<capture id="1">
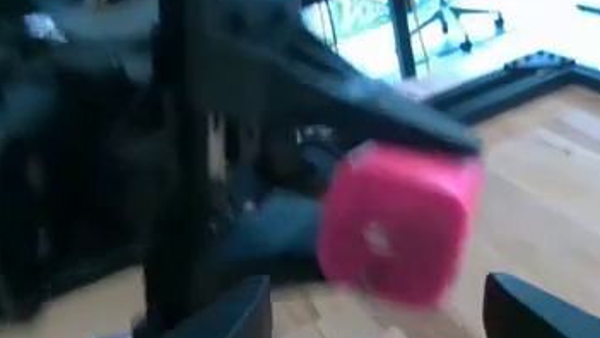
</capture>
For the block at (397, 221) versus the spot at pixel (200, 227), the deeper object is the spot at pixel (200, 227).
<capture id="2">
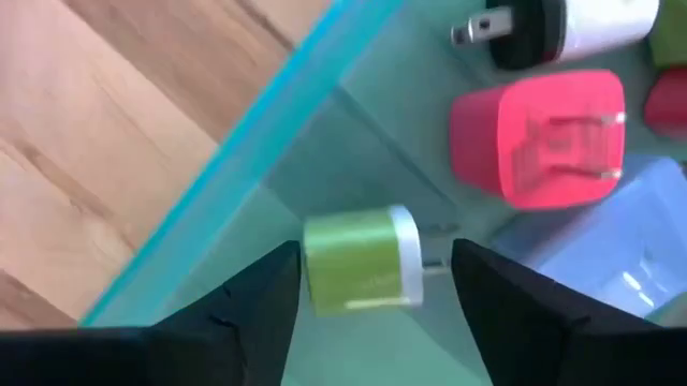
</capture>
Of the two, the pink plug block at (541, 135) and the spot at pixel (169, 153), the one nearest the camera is the pink plug block at (541, 135).
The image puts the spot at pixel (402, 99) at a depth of 12.2 cm.
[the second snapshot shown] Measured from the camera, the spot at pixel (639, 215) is 10.9 cm away.
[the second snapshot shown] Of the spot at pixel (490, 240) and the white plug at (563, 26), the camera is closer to the white plug at (563, 26).
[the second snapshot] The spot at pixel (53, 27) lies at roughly 11.4 cm from the camera.
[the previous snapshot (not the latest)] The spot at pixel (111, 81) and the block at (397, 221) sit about 8.7 cm from each other.
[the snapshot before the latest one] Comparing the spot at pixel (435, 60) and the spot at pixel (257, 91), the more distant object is the spot at pixel (435, 60).
